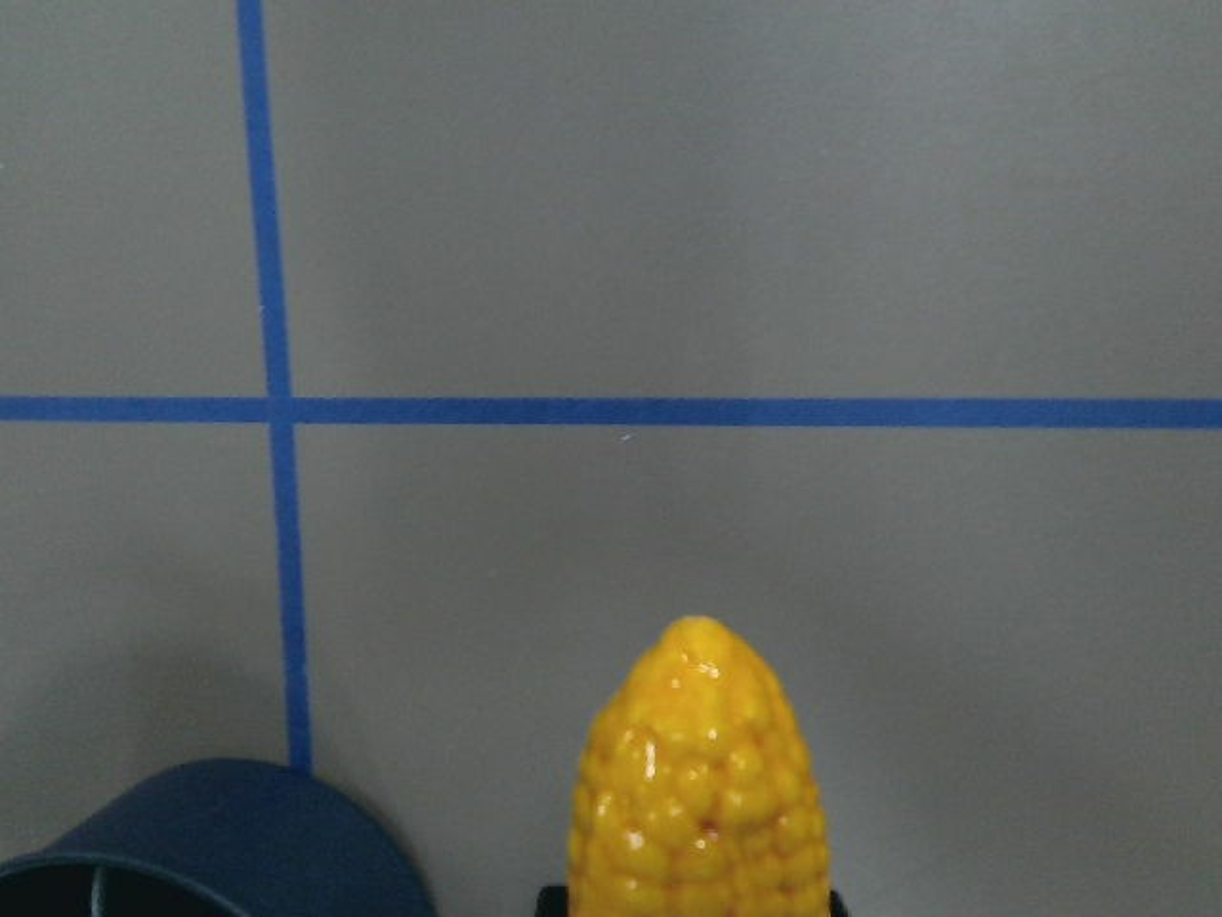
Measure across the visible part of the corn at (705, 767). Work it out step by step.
Actual size ≈ 4.1 cm
Edges: (579, 767), (812, 767)
Size in pixels = 812 - 579 = 233 px
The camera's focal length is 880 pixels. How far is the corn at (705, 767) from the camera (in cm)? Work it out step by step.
Depth = focal length × actual size / size in pixels = 880 × 4.1 / 233 = 15.5 cm
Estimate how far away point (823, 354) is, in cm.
29.6
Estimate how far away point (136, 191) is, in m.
0.327
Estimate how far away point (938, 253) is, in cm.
28.9
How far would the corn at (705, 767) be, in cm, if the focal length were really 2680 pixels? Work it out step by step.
Depth = focal length × actual size / size in pixels = 2680 × 4.1 / 233 = 47.2 cm
